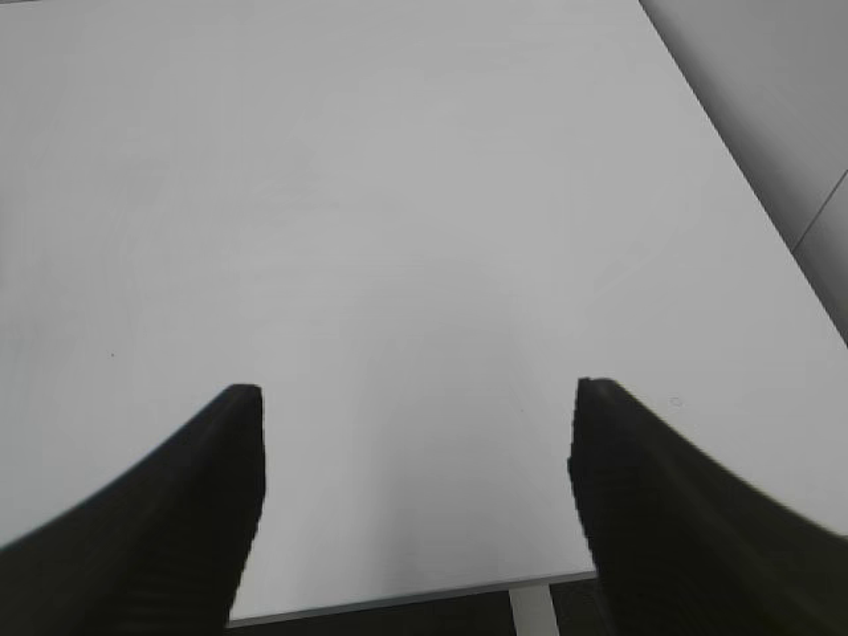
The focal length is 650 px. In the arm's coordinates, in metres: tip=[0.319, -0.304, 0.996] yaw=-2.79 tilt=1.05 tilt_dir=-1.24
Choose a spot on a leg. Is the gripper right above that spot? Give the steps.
Leg: pixel (533, 612)
Going straight down, the gripper lands at: (395, 634)
Offset right in the image ≈ 0.072 m
Offset up in the image ≈ 0.012 m
Image right, in the arm's axes = (cos(yaw), sin(yaw)) = (cos(-2.79), sin(-2.79)) = (-0.939, -0.344)
Image up, in the arm's axes = (-sin(yaw), cos(yaw)) = (0.344, -0.939)
Move = offset right * image right + offset up * image up = 0.072 * (-0.939, -0.344) + 0.012 * (0.344, -0.939) = (-0.063, -0.036) m
New position = tip + move = (0.319, -0.304) + (-0.063, -0.036) = (0.256, -0.340) m
Length of the move = sqrt((-0.063)^2 + (-0.036)^2) = 0.073 m
Lined up (within 0.02 m)? 0.073 >= 0.02, so no
